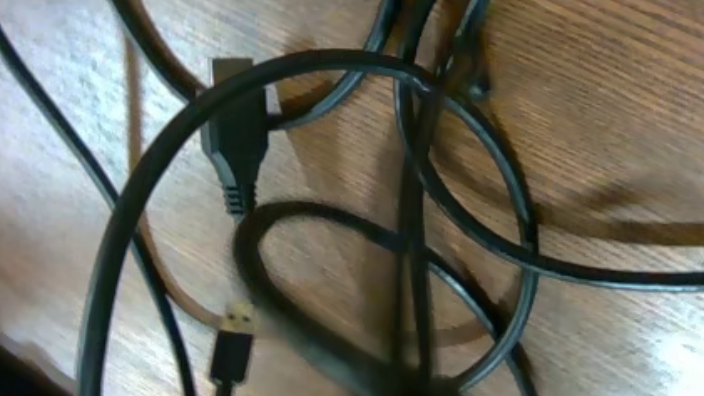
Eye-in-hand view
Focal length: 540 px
I'm trying to tell which is farther from the camera, the surface at <448, 206> or the surface at <45, 35>. The surface at <45, 35>
I'm trying to tell which is farther from the camera, the surface at <146, 5> or the surface at <571, 37>. The surface at <146, 5>
I'm trying to tell which is farther from the camera, the surface at <362, 114> or the surface at <656, 86>. The surface at <362, 114>
How far off is the surface at <231, 191> from whoever took this picture? 19 cm
Straight-line distance, the surface at <231, 191> to the surface at <448, 206>? 7 cm
Judging from the image, how far is the surface at <362, 114> from the surface at <656, 86>? 9 cm
